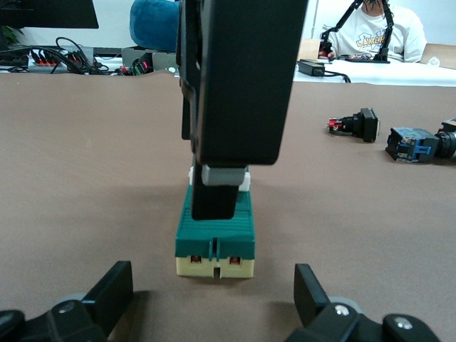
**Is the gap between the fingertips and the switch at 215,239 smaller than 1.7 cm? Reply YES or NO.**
NO

